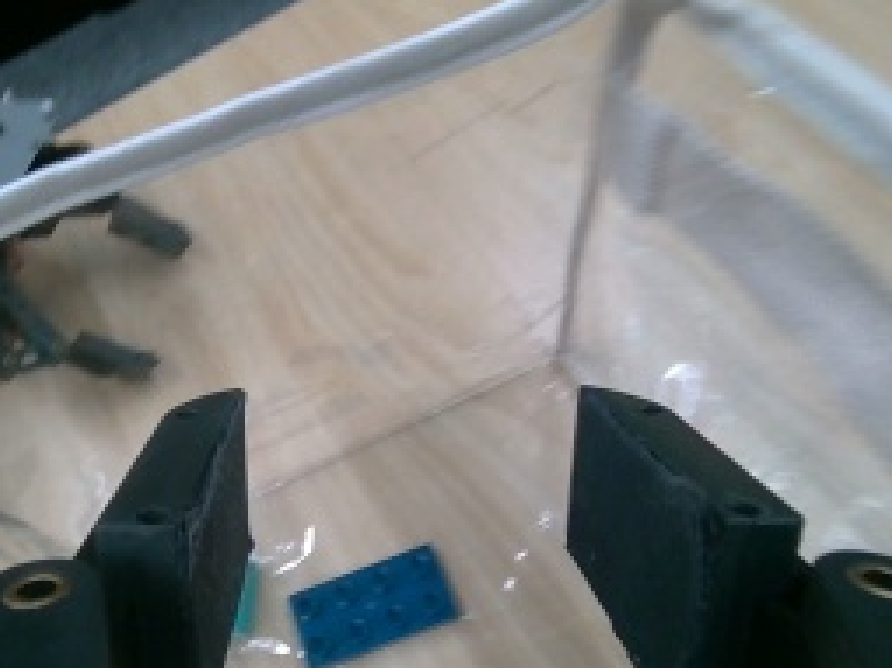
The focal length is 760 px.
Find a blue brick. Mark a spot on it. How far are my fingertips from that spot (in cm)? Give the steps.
Where the fingertips would meet: pixel (405, 436), depth ≈ 11.2 cm
Blue brick: pixel (376, 603), depth ≈ 30.6 cm
Ahead = object depth - fingertip depth = 30.6 - 11.2 = 19.4 cm
Right of the fingertips ≈ 0.4 cm
Down from the fingertips ≈ 7.9 cm
Straight-line distance = sqrt(ahead^2 + right^2 + down^2) = sqrt(19.4^2 + 0.4^2 + 7.9^2) = 21.0 cm
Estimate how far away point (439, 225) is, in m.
0.387
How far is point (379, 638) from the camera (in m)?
0.303
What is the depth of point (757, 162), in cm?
37.0
